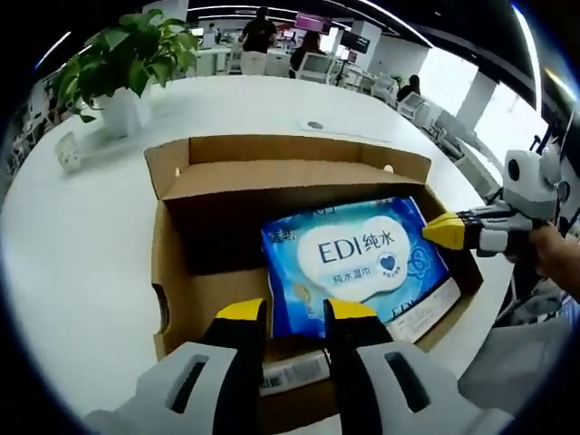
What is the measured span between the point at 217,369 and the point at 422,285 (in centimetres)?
17.8

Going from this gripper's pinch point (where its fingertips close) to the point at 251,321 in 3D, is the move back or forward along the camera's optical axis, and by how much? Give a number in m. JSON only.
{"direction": "back", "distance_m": 0.041}

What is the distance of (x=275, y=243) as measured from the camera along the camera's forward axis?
5.99 inches

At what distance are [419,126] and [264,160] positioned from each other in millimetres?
5095

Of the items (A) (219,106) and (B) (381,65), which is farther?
(B) (381,65)

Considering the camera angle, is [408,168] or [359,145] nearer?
[408,168]

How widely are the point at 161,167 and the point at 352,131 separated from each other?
47.2 cm

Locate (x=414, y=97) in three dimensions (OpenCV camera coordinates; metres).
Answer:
(1.985, -1.985, 2.311)

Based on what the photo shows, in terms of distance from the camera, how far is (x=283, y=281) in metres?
0.135

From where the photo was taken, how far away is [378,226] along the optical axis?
0.172 meters

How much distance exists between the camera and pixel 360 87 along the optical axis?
3.344 meters

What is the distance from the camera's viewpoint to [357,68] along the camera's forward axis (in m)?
2.895

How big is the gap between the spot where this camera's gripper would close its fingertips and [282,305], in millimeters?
18

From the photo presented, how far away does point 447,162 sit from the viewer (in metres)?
0.597

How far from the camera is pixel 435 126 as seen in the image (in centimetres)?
315.0

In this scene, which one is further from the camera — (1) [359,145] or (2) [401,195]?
(1) [359,145]

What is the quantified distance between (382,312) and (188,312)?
156 mm

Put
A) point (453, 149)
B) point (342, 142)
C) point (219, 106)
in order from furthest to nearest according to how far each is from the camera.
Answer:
point (453, 149) → point (219, 106) → point (342, 142)

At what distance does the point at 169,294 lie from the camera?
3.59 inches

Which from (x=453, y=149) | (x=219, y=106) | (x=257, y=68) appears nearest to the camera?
(x=219, y=106)

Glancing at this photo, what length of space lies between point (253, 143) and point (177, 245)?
0.187 metres

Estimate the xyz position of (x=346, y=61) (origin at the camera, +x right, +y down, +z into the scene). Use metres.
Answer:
(0.968, -2.985, 2.723)

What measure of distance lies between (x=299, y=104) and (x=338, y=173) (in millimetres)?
430

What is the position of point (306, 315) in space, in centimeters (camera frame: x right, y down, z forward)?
(0.7, 7.1, 12.2)

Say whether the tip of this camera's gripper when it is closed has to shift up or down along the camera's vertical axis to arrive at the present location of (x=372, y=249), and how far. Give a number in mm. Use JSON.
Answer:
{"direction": "up", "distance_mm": 20}

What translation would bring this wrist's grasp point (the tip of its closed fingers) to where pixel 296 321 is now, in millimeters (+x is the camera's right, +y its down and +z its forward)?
(3, 23, -5)

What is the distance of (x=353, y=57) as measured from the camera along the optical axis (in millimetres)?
2686
